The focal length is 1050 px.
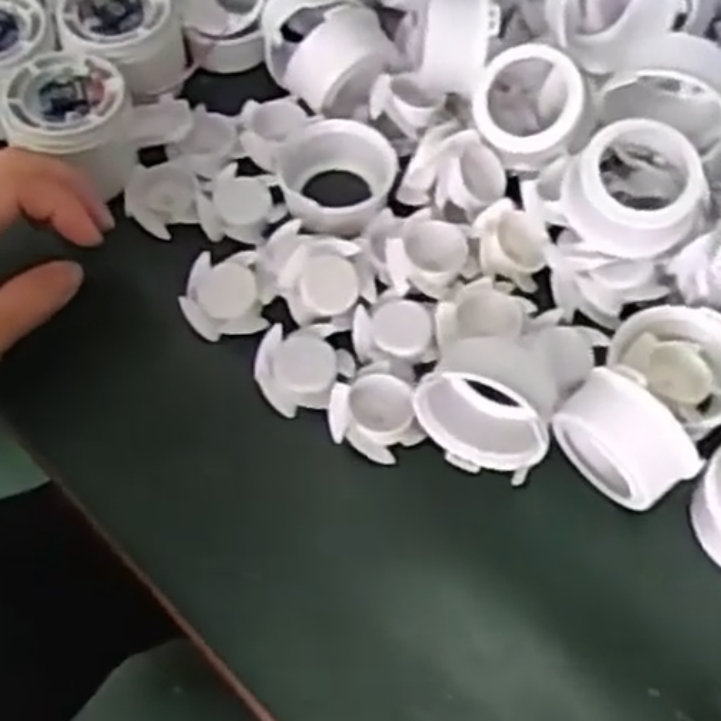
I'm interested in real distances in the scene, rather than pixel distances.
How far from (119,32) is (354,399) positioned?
0.688 ft

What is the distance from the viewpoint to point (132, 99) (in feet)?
1.581

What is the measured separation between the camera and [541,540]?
42.5 centimetres

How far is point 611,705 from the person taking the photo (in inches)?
15.75

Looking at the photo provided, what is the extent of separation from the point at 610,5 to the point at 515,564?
261mm

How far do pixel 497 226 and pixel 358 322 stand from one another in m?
0.075

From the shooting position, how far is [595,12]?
0.492 meters

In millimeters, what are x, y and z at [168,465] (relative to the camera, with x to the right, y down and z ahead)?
(-79, 43, 432)

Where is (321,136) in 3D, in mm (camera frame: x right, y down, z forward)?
(-19, -106, 496)

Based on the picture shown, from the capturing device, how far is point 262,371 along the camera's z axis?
44.3 cm

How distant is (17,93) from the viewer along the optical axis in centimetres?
45.6

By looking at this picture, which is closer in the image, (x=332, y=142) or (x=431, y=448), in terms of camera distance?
(x=431, y=448)

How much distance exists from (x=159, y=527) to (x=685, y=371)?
0.734ft

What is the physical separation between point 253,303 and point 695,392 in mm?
187

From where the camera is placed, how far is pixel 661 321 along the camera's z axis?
0.444 meters

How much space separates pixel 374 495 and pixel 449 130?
169 mm

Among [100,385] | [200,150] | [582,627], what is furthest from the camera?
[200,150]

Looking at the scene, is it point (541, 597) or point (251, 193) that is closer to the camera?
point (541, 597)

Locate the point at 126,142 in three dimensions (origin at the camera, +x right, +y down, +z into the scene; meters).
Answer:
(-0.109, -0.101, 0.482)

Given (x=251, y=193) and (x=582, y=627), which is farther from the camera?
(x=251, y=193)

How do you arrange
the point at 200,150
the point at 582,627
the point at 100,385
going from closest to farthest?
the point at 582,627 < the point at 100,385 < the point at 200,150

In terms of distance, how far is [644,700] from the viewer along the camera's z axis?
1.310 ft

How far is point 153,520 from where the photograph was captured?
419 mm
